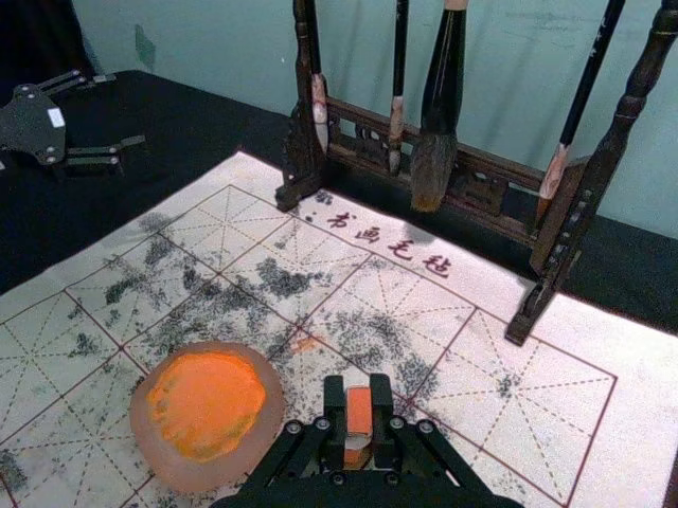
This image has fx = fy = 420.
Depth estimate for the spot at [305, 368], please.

The camera is separated from the spot at [305, 368] by 30.0 centimeters.

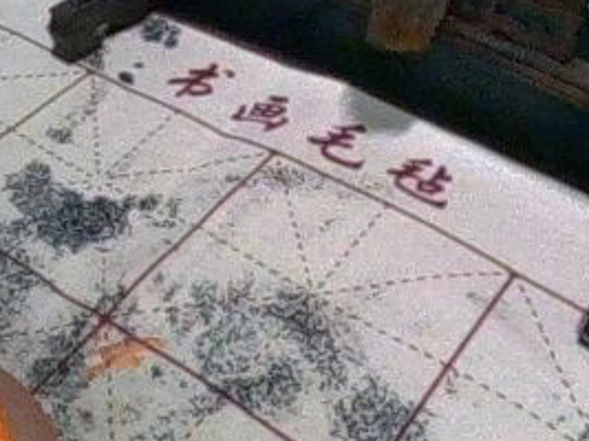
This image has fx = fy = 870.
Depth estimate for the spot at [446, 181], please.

The camera is separated from the spot at [446, 181] by 33.3 centimeters.

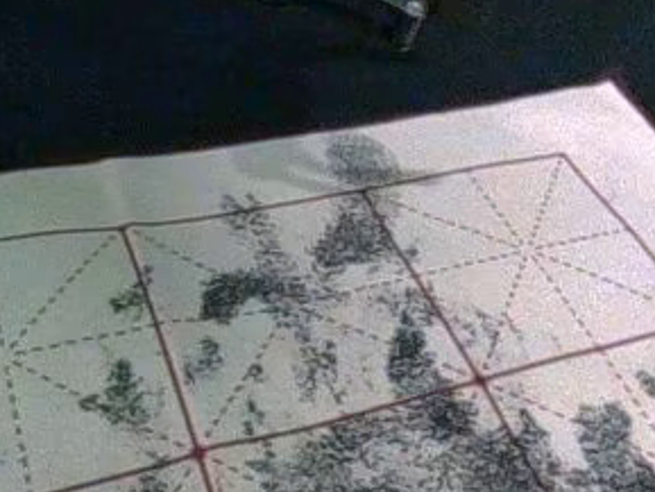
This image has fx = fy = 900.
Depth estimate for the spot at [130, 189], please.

The camera is separated from the spot at [130, 189] by 34.4 centimeters.

